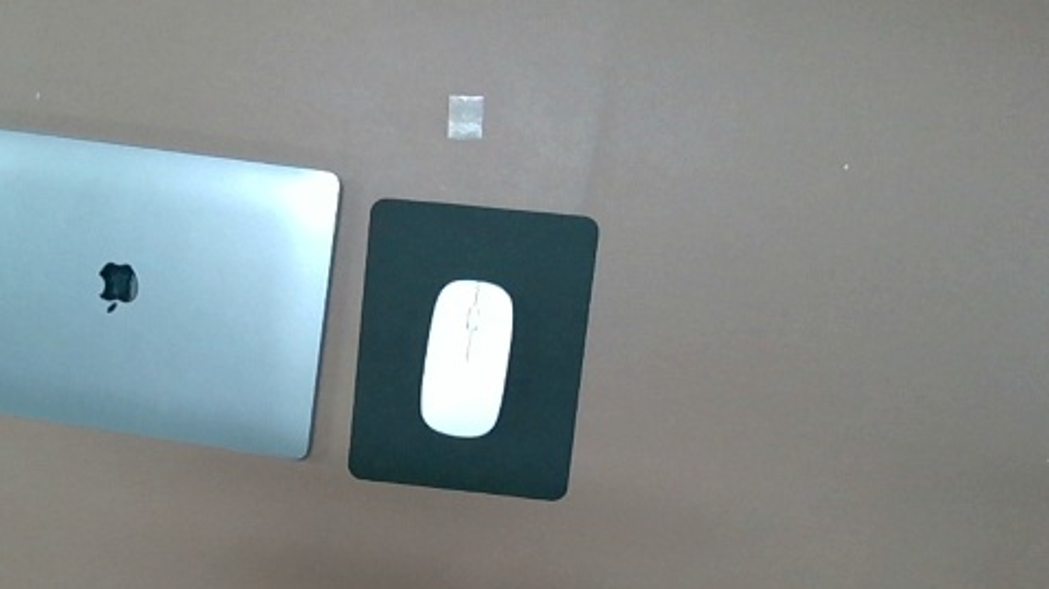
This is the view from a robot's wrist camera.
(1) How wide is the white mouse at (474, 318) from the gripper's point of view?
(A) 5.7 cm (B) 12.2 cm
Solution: A
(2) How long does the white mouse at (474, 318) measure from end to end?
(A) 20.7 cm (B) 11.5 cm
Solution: B
